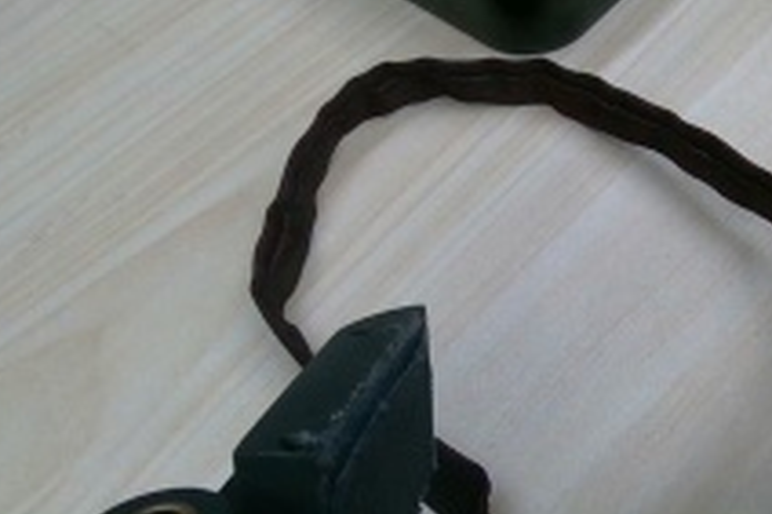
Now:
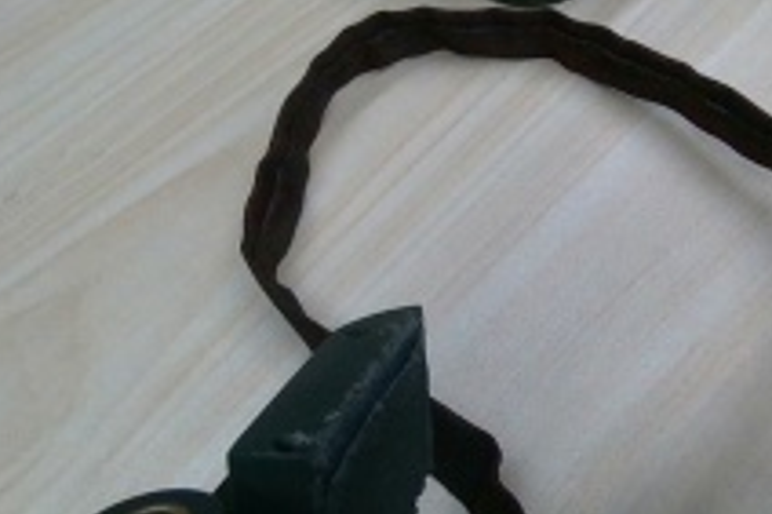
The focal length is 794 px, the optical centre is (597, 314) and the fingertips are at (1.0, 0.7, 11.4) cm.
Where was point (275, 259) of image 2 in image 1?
[282, 298]
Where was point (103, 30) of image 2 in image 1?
[128, 79]
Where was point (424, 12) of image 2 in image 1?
[425, 63]
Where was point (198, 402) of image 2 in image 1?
[209, 433]
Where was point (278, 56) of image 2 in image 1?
[290, 102]
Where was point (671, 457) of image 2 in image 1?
[653, 488]
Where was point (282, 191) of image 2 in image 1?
[289, 234]
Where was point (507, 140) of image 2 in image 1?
[504, 183]
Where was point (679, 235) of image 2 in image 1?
[665, 274]
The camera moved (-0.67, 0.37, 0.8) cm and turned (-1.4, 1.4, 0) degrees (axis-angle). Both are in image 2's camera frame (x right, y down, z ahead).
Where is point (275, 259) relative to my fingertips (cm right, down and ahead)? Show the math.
Same point in image 1: (282, 298)
Lens distortion: small
Corrected for the turn = (282, 298) rotated by (1.4, -1.4, 0) degrees = (259, 278)
Shift in y = 278 - 259 = 19 px
Pixels from centre = 278 - 314 = -36 px
Depth = (focal length * move down - pixels from centre * move ahead) / shift = (794 * 0.37 - (-36) * 0.8) / 19 = (293.78 - (-28.8)) / 19 = 322.58 / 19 = 17.0 cm
Right of the camera = (x - centre x) * depth / focal length = (275 - 597) * 17.0 / 794 = -6.9 cm
Down from the camera = (y - centre y) * depth / focal length = (259 - 314) * 17.0 / 794 = -1.2 cm
Offset = (right, down, depth) - fingertips = (-6.9, -1.2, 17.0) - (1.0, 0.7, 11.4) = (-7.9, -1.9, 5.6) cm
If I closed now, would that point be between the fingertips? no
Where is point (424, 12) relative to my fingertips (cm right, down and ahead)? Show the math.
Same point in image 1: (425, 63)
Lens distortion: small
Corrected for the turn = (425, 63) rotated by (1.4, -1.4, 0) degrees = (403, 40)
Shift in y = 40 - 12 = 28 px
Pixels from centre = 40 - 314 = -274 px
Depth = (focal length * move down - pixels from centre * move ahead) / shift = (794 * 0.37 - (-274) * 0.8) / 28 = (293.78 - (-219.2)) / 28 = 512.98 / 28 = 18.3 cm
Right of the camera = (x - centre x) * depth / focal length = (424 - 597) * 18.3 / 794 = -4.0 cm
Down from the camera = (y - centre y) * depth / focal length = (12 - 314) * 18.3 / 794 = -7.0 cm
Offset = (right, down, depth) - fingertips = (-4.0, -7.0, 18.3) - (1.0, 0.7, 11.4) = (-5.0, -7.7, 6.9) cm
If I closed now, would that point be between the fingertips? no
